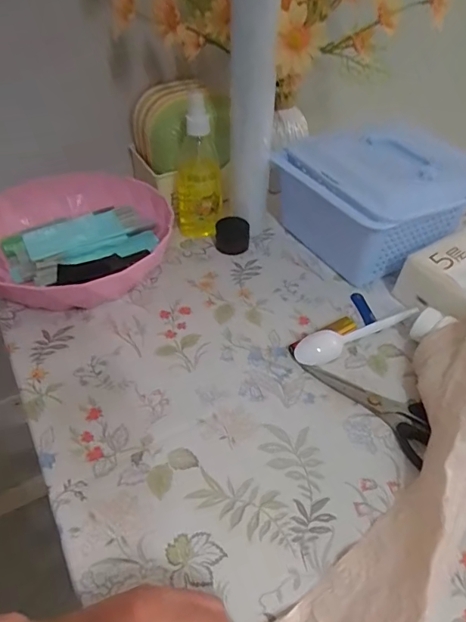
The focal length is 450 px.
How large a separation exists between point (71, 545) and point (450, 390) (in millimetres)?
325

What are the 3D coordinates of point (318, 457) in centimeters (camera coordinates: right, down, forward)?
(7.4, 12.6, 38.6)

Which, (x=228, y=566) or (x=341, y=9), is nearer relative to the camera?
(x=228, y=566)

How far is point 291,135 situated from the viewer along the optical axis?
2.109 feet

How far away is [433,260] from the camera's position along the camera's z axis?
0.48 m

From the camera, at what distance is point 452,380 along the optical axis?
15.13 inches

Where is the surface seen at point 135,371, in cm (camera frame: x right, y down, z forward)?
(-9.7, 6.0, 45.0)

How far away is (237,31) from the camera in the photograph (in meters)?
0.43

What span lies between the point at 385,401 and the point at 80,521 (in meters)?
0.28

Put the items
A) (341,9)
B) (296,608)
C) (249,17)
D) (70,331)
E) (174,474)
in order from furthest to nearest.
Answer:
1. (341,9)
2. (70,331)
3. (249,17)
4. (174,474)
5. (296,608)

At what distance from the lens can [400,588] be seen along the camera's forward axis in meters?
0.30

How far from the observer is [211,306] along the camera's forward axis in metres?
0.52

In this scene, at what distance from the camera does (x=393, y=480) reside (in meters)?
0.37

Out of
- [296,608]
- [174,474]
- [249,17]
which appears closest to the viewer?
[296,608]

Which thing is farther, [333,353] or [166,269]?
[166,269]

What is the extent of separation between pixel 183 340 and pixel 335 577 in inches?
10.16

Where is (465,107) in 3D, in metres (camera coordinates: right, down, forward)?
(0.314, -0.274, 0.607)

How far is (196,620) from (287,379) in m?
0.23

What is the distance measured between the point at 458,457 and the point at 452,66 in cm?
48.0

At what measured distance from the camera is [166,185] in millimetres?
591

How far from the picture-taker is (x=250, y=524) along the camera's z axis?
34.5 centimetres

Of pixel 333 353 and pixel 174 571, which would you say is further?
pixel 333 353

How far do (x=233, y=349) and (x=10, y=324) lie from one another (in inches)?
9.71
